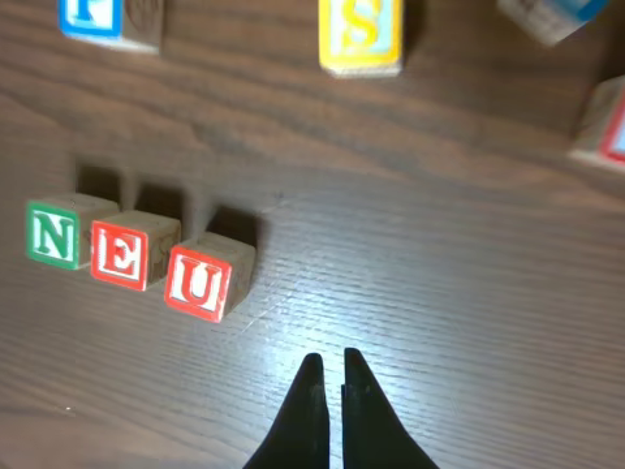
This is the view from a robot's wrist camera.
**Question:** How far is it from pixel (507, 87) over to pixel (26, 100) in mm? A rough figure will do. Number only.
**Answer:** 242

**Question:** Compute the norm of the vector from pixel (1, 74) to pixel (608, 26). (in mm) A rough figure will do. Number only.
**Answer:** 291

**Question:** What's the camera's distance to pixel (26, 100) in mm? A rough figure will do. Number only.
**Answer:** 229

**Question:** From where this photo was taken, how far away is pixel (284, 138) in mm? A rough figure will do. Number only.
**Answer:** 199

